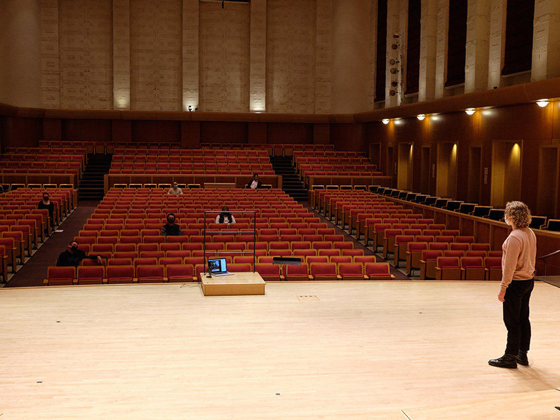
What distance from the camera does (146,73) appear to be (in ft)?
85.5

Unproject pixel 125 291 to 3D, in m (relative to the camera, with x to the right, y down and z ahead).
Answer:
(-1.92, 1.02, 7.14)

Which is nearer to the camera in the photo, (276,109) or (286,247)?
(286,247)

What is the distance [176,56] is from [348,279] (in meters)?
20.2

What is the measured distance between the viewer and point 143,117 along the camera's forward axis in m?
24.9

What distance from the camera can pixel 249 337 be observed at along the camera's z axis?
5.32 meters

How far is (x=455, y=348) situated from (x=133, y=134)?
74.4 feet

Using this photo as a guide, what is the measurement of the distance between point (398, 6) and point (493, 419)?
22.1 m

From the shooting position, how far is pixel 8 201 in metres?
14.6

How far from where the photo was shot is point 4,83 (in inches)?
946

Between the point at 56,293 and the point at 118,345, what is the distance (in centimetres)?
229

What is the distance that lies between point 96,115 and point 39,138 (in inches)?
106

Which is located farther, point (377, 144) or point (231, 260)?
point (377, 144)

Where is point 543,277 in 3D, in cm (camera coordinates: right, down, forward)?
(163, 41, 355)

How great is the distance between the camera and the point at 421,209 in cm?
1540

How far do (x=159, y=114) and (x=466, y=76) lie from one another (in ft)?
42.9

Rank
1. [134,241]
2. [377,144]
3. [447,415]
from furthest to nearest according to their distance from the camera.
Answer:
[377,144] > [134,241] > [447,415]

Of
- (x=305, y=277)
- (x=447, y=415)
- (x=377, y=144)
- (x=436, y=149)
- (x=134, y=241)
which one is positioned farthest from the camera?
(x=377, y=144)

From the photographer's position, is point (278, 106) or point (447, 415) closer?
point (447, 415)

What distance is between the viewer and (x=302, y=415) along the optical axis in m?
3.74

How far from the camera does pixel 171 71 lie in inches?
1033

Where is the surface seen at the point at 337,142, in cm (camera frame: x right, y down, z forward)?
(265, -312, 2637)

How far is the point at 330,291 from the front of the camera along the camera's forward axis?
7249 millimetres
